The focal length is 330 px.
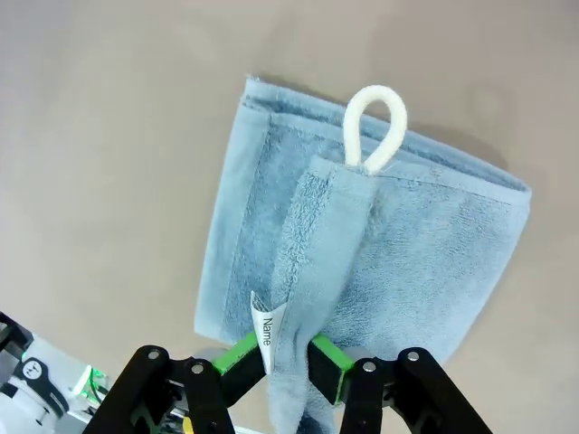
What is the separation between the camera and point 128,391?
82mm

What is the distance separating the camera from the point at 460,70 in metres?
0.14

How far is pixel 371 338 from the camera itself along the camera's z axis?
177 mm

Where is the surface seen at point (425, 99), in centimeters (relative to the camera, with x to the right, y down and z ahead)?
(6.9, -6.4, 15.0)

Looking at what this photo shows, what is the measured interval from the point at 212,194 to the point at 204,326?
0.11 m

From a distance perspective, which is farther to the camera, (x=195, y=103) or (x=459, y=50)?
(x=195, y=103)

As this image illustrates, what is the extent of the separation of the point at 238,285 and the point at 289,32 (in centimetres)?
15.4

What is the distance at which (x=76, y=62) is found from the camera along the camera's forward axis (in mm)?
160

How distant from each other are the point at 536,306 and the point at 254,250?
21.6cm

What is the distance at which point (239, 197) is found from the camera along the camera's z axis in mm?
186

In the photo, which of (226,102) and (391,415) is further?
(391,415)

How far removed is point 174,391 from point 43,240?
22.7 cm

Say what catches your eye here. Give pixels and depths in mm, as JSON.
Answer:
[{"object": "grey-blue towel", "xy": [426, 262], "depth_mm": 177}]

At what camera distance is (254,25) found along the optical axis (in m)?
0.14

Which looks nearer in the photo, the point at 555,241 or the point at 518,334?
the point at 555,241

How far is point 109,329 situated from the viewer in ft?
0.87

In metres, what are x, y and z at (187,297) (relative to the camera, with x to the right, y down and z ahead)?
(-0.075, 0.055, 0.229)

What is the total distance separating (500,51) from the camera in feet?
0.43
